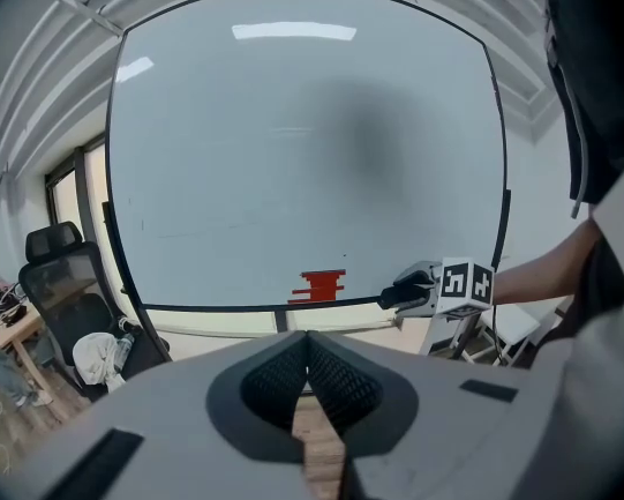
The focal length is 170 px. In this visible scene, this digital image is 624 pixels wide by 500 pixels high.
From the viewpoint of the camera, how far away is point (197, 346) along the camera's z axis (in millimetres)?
1079

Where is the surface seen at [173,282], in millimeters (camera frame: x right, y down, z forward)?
(-362, 87, 377)

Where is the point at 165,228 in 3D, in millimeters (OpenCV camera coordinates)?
(-346, -51, 332)

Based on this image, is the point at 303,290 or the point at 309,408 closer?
the point at 303,290

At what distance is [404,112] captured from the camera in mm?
314

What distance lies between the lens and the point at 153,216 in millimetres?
320

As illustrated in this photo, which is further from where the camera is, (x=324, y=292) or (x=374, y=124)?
(x=324, y=292)

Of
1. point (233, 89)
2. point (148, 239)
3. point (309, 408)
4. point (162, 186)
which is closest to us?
point (233, 89)

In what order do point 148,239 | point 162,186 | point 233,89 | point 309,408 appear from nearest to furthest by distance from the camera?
point 233,89 < point 162,186 < point 148,239 < point 309,408

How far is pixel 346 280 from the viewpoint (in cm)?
42.6

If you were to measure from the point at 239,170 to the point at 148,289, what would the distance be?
1.401ft

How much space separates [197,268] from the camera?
37.3cm

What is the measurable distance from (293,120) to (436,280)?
0.409m

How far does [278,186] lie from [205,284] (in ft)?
0.981

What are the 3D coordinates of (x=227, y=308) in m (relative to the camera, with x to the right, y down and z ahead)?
(-0.220, 0.157, 0.416)

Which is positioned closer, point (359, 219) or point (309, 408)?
point (359, 219)

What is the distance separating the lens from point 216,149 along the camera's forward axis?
29.8 cm

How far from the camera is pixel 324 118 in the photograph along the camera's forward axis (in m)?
0.305

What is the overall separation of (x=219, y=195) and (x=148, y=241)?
23.9cm

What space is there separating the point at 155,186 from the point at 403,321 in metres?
1.573

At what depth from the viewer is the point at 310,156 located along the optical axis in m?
0.327

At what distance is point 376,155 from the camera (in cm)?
34.0

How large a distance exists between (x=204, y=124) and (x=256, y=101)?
0.119 meters
